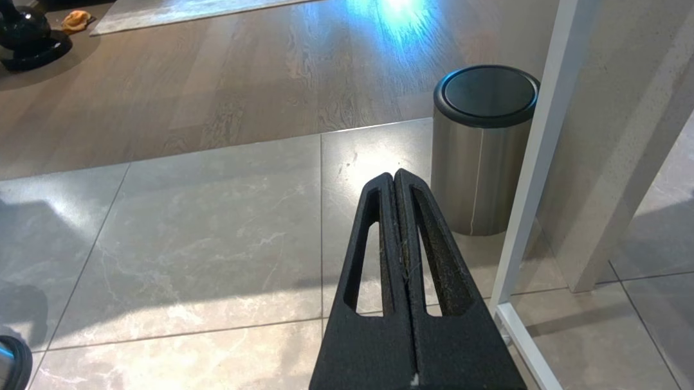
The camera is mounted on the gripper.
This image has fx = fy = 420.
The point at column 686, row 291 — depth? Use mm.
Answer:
769 millimeters
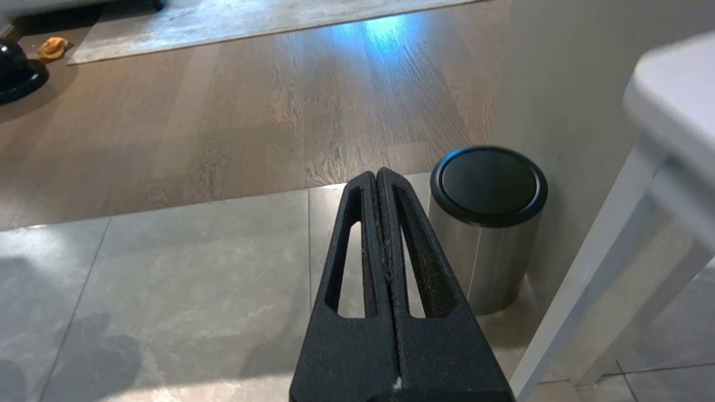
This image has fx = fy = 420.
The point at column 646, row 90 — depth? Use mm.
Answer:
212 millimeters
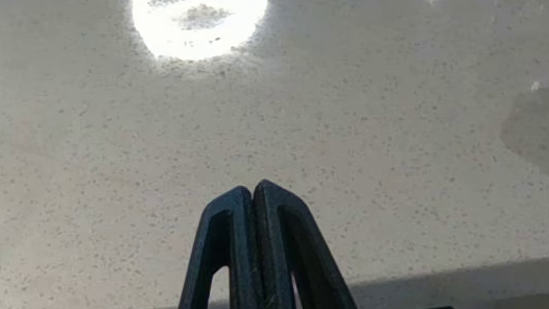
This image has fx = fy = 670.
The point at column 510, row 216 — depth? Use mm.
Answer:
441 millimeters
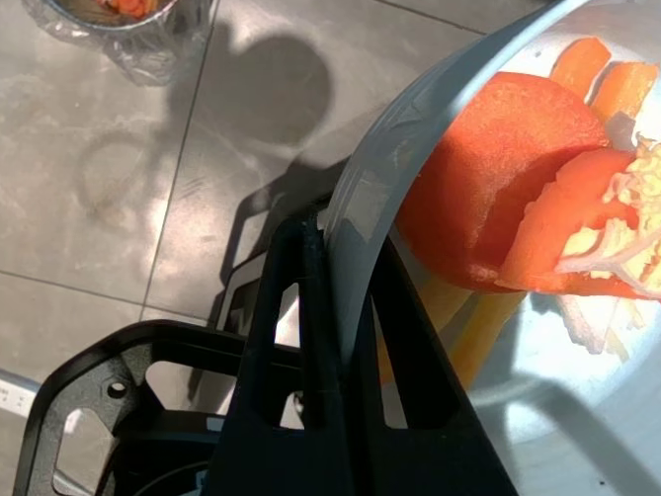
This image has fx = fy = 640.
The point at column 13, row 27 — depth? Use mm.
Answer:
961 millimeters
